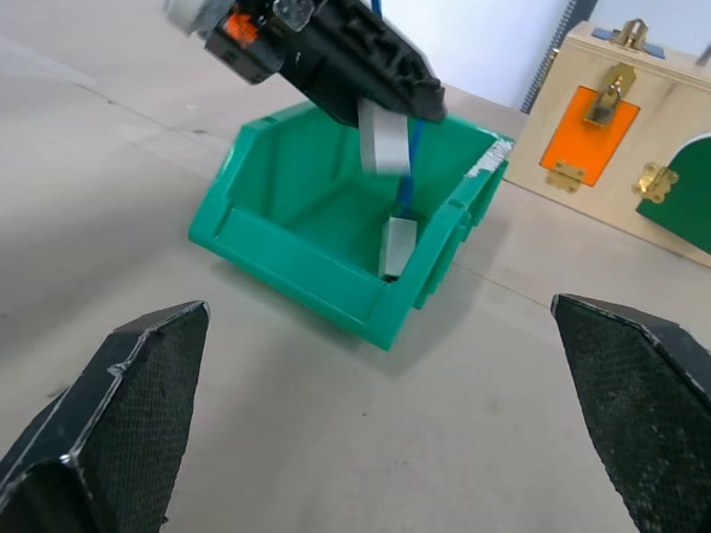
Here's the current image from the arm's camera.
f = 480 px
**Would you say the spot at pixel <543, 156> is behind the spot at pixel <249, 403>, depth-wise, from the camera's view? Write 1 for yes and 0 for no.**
1

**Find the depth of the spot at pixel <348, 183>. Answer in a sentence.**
The camera depth at the spot at pixel <348, 183> is 35.4cm.

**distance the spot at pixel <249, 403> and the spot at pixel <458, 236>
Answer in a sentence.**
The spot at pixel <249, 403> and the spot at pixel <458, 236> sit about 12.3cm from each other.

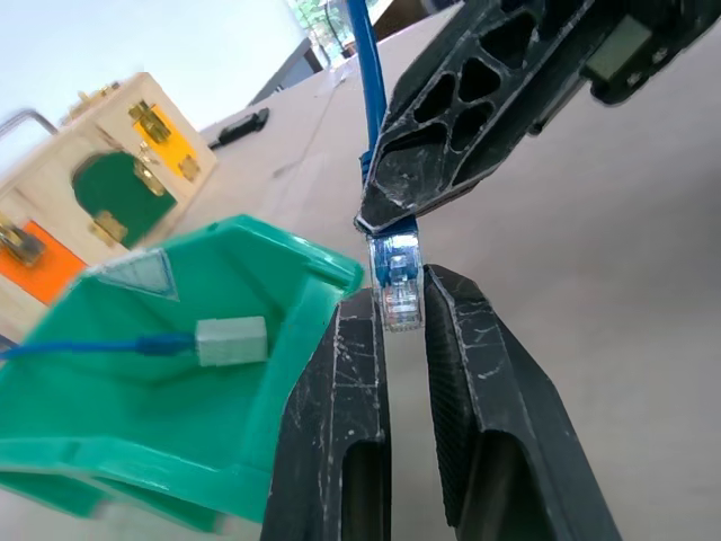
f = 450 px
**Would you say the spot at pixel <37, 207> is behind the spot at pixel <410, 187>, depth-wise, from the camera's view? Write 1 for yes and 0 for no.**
1

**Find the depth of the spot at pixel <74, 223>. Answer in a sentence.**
The camera depth at the spot at pixel <74, 223> is 39.5cm.

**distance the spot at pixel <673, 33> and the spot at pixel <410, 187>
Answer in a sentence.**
The spot at pixel <673, 33> and the spot at pixel <410, 187> sit about 6.5cm from each other.

